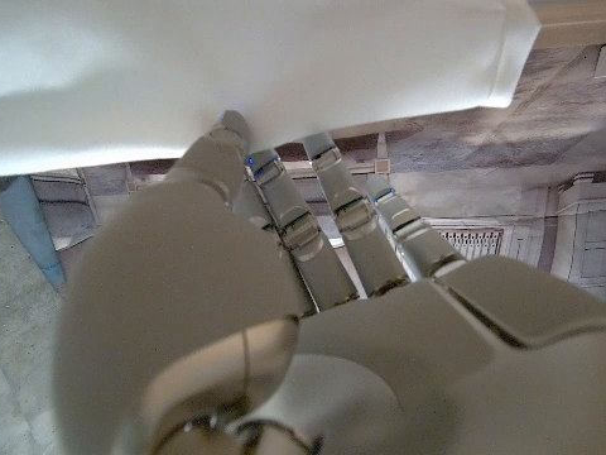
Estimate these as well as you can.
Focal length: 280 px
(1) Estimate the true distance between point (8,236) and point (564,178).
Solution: 131.3 cm or so.
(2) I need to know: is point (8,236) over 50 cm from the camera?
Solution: yes
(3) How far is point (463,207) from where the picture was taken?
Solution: It's 55.9 cm away.
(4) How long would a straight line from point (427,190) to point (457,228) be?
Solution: approx 9.4 cm
